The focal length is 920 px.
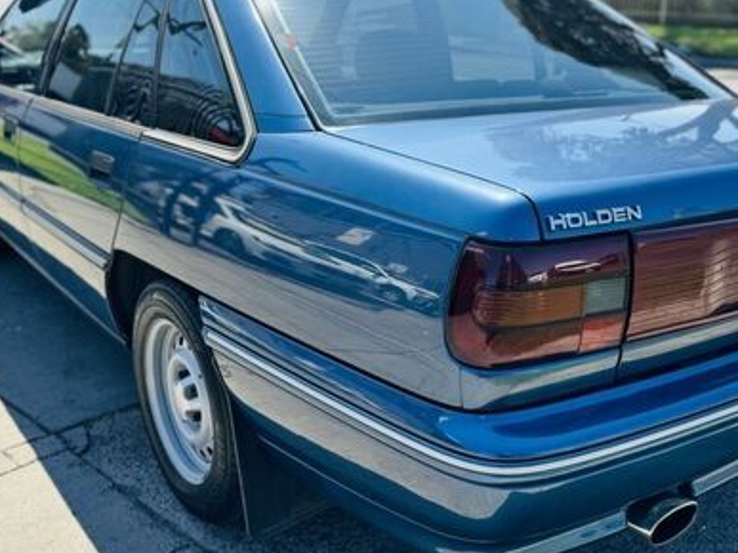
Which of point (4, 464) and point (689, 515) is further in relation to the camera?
point (4, 464)

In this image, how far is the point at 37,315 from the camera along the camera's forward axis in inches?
172

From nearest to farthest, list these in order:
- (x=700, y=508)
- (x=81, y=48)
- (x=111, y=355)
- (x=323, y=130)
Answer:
(x=323, y=130) < (x=700, y=508) < (x=81, y=48) < (x=111, y=355)

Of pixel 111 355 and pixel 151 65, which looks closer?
pixel 151 65

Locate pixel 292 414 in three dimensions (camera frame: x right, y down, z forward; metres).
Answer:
(-0.17, 0.31, 2.11)

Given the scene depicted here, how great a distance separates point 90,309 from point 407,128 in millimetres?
1615

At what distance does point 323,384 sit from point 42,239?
2023mm

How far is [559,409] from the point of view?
1.77 m

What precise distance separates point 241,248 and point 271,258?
0.13 metres

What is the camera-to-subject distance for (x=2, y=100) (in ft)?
12.9

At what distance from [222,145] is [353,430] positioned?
0.83m

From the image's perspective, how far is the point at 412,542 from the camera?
1935 mm

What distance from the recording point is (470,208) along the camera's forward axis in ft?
5.58

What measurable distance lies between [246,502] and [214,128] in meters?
0.96

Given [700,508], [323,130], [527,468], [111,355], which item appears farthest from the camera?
[111,355]

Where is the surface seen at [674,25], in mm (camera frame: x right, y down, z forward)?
(6393, -5269, 18721)

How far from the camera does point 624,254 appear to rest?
5.74 feet

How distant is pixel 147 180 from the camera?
2.63 m

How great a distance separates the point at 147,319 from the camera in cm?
280

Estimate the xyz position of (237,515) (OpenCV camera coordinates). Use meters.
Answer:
(-0.36, 0.66, 2.61)

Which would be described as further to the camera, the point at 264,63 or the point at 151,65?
the point at 151,65

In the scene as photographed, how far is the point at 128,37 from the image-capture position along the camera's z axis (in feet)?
9.75

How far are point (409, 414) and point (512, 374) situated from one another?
0.22m
